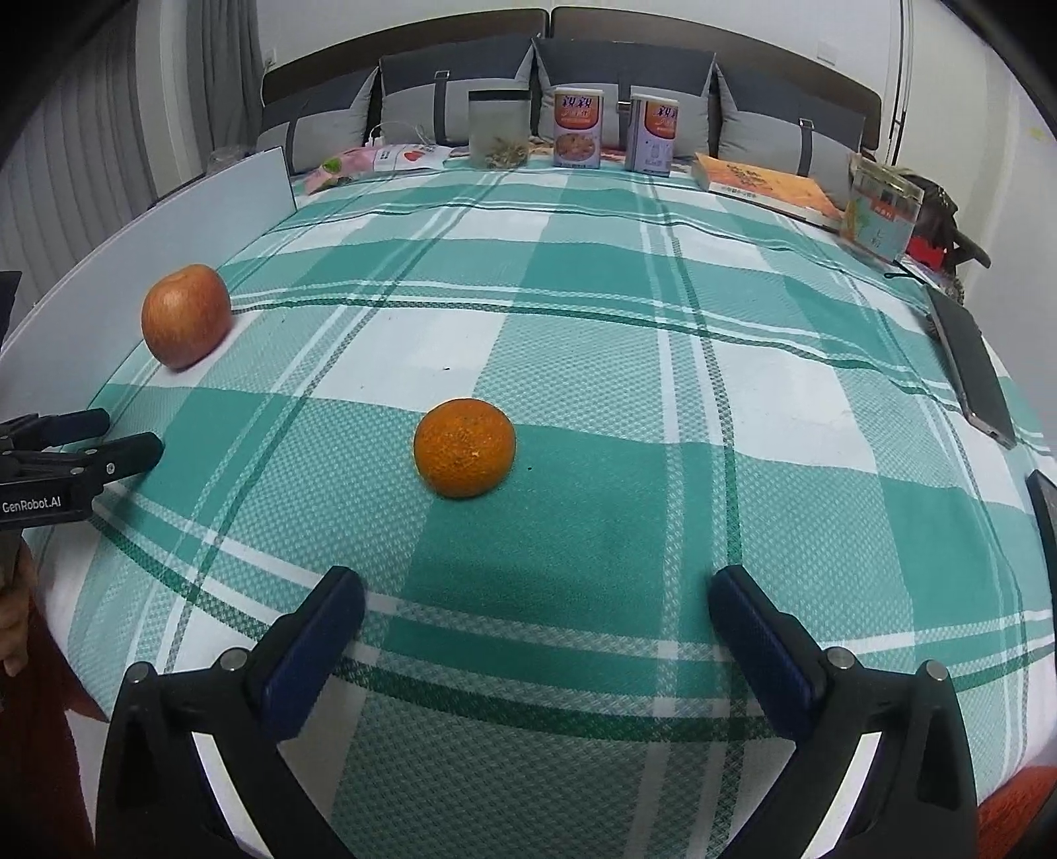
**Question:** narrower than 2 in, the orange? (Y/N)
**Answer:** Y

**Question:** Which is the more faraway one, the orange or the checked teal cloth?
**Answer:** the checked teal cloth

